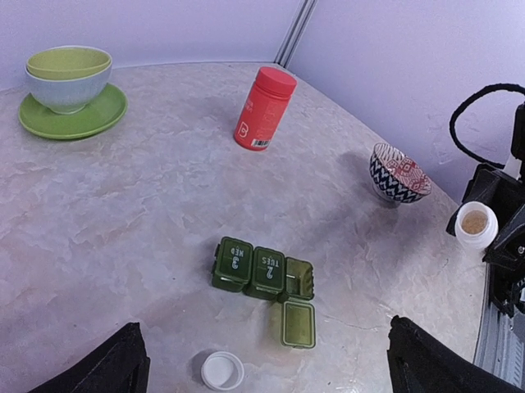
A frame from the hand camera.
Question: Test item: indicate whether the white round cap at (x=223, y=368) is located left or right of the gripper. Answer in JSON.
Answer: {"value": "left"}

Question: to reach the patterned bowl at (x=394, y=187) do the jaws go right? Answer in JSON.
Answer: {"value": true}

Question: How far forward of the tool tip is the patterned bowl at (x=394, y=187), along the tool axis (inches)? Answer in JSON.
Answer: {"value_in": 11.5}

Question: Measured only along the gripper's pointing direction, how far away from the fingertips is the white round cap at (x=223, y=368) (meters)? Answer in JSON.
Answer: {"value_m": 0.047}

